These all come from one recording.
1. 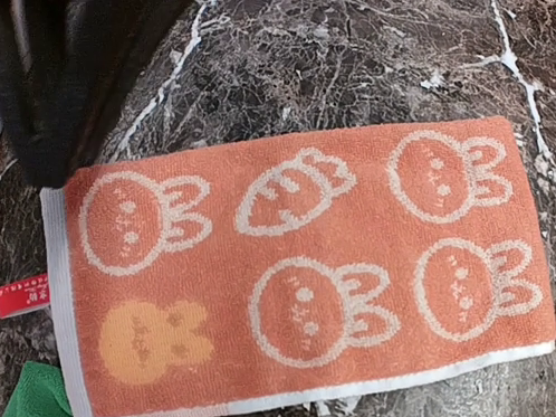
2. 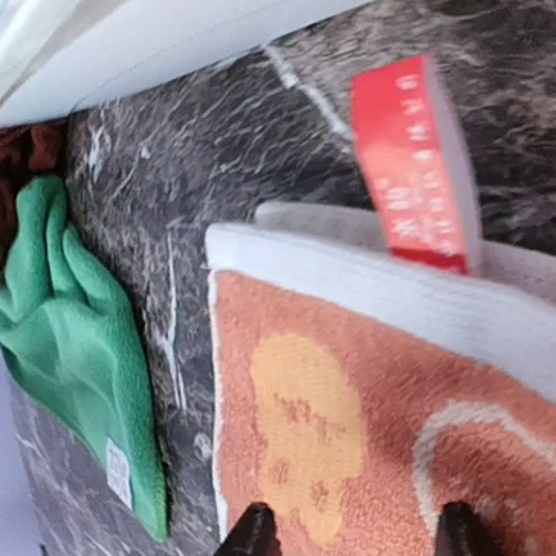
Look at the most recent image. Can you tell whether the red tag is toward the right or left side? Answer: right
